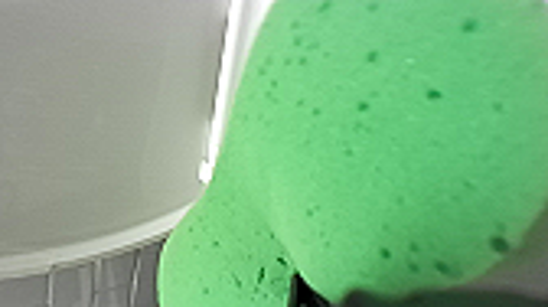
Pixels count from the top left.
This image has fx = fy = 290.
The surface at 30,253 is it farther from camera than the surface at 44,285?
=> No.
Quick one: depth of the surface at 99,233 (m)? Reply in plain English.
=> From the lens, the surface at 99,233 is about 0.250 m away.
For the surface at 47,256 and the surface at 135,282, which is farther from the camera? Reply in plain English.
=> Between the surface at 47,256 and the surface at 135,282, the greater distance from the camera belongs to the surface at 135,282.
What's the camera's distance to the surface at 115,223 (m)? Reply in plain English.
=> By my estimate, the surface at 115,223 is 0.257 m from the camera.
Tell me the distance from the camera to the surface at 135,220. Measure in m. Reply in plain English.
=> The surface at 135,220 appears at a camera distance of 0.264 m.
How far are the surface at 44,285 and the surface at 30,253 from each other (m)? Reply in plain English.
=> The surface at 44,285 and the surface at 30,253 are 0.419 m apart.
